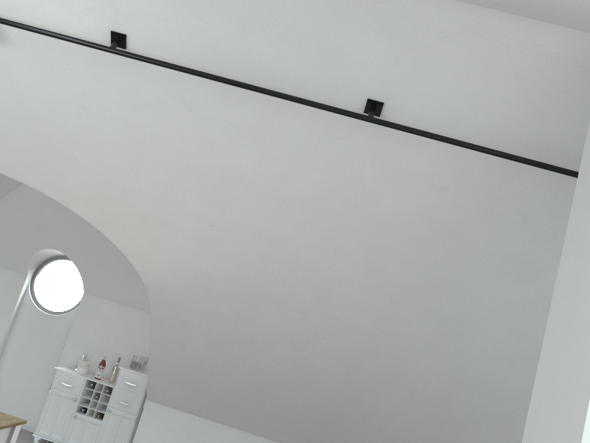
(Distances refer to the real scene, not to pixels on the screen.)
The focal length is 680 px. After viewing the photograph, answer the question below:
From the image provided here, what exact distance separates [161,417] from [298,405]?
1.72 m

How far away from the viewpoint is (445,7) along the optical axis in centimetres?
417

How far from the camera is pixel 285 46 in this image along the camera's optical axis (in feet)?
15.0

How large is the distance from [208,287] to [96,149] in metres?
1.68

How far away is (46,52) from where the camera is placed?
5.03 m

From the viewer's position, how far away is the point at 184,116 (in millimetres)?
5136

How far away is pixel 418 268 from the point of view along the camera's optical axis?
5601mm

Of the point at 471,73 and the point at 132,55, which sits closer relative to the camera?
the point at 471,73

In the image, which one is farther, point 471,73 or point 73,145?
point 73,145

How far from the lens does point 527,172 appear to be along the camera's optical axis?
15.7ft

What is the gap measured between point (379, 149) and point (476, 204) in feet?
2.72

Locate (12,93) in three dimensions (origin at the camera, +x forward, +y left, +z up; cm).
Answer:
(537, 228, 103)

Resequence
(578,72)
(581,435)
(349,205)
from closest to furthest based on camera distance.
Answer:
1. (581,435)
2. (578,72)
3. (349,205)

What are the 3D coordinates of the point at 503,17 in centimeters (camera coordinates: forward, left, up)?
(413, -125, 123)

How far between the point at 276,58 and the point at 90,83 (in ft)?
5.03

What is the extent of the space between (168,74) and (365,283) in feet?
7.89

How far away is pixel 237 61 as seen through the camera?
15.5ft

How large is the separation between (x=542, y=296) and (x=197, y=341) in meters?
3.34

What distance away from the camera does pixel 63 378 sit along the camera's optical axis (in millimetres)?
8117

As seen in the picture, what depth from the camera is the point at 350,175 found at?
5.14 metres

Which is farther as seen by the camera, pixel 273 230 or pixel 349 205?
pixel 273 230

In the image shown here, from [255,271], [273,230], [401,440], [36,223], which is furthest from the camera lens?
[36,223]

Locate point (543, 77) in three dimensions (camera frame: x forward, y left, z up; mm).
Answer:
(4320, -1555, 906)
